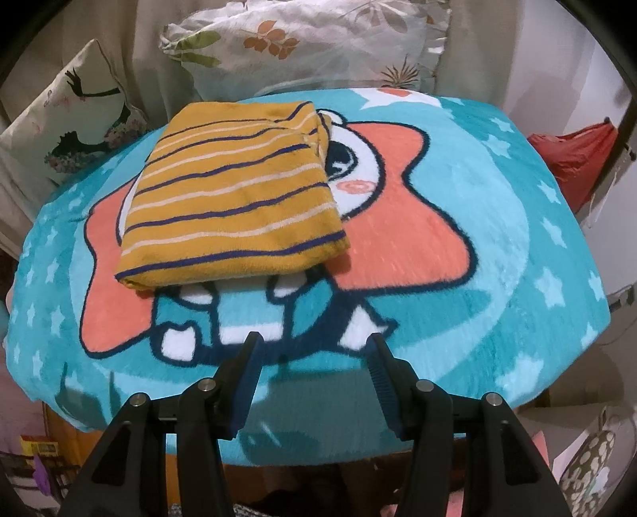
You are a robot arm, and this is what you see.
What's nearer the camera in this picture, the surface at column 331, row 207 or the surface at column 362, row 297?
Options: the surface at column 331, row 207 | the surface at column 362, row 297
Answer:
the surface at column 331, row 207
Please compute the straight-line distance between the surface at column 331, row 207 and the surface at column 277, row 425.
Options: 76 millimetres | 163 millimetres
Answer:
163 millimetres
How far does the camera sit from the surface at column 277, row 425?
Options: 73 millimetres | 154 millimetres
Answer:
154 millimetres
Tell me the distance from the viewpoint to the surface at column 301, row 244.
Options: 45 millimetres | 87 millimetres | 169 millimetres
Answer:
169 millimetres
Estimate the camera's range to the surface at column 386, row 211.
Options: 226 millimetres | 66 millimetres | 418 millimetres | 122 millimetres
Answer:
226 millimetres
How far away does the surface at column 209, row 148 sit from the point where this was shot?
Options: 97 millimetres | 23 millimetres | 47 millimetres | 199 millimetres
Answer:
199 millimetres
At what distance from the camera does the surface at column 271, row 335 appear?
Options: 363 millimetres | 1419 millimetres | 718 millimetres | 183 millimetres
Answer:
183 millimetres
